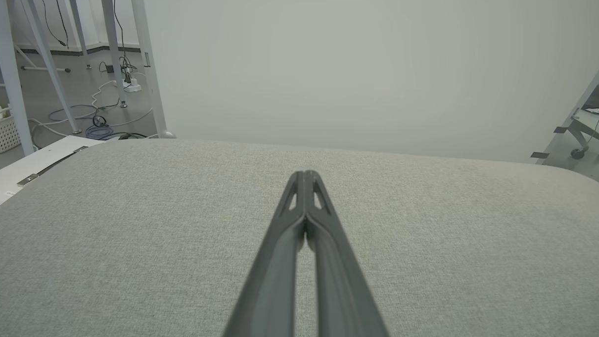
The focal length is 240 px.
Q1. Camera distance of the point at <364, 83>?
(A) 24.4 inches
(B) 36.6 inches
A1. A

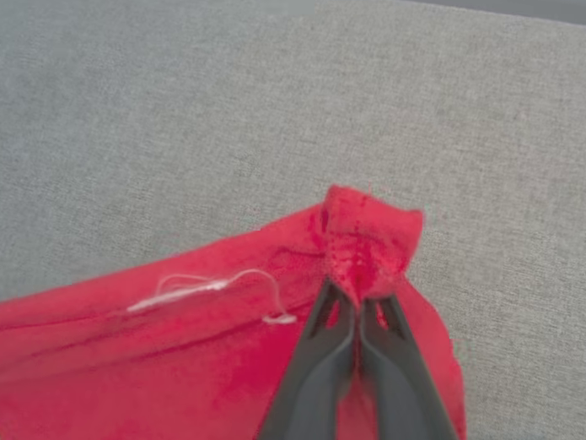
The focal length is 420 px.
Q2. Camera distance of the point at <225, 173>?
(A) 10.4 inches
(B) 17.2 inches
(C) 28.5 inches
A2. A

